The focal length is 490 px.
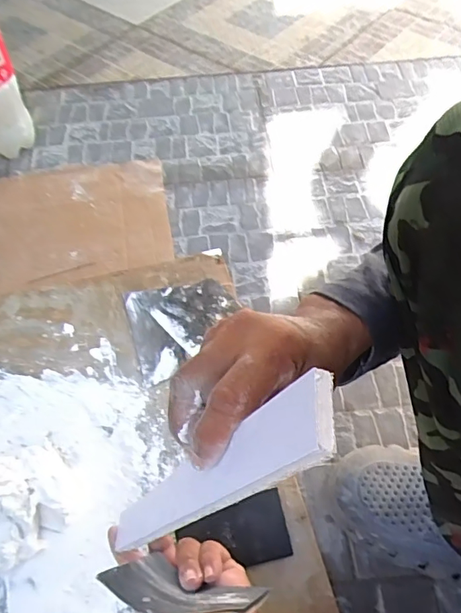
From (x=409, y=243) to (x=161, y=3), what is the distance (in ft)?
4.151

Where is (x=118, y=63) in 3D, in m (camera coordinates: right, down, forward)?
(-0.232, -0.500, 1.031)

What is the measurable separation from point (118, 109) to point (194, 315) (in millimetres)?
511

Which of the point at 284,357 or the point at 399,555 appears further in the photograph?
the point at 399,555

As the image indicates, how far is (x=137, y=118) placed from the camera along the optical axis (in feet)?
3.076

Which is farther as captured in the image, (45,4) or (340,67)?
(45,4)

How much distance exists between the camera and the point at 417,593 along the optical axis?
0.485 metres

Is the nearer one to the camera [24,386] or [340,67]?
[24,386]

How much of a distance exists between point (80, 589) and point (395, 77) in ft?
3.397

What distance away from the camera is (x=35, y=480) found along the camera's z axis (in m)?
0.510

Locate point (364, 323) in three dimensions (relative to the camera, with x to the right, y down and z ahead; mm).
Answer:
(87, 11, 326)

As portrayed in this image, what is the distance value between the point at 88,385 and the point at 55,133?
1.759 feet

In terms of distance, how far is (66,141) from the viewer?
0.898m

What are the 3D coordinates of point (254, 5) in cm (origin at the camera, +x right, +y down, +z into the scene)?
(5.7, -70.5, 118.7)

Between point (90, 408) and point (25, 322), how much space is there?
0.530 feet

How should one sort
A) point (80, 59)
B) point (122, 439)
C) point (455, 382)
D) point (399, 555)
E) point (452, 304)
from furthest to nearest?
point (80, 59)
point (122, 439)
point (399, 555)
point (455, 382)
point (452, 304)

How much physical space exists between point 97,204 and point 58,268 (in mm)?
134

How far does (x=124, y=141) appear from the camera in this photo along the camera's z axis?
0.896 meters

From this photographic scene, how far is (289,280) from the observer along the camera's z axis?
70.7cm

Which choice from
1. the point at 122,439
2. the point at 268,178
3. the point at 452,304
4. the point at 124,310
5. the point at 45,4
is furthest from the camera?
the point at 45,4

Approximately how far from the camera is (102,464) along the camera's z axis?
21.86 inches

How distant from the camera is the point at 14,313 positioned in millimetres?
666

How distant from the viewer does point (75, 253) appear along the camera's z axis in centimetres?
73.9
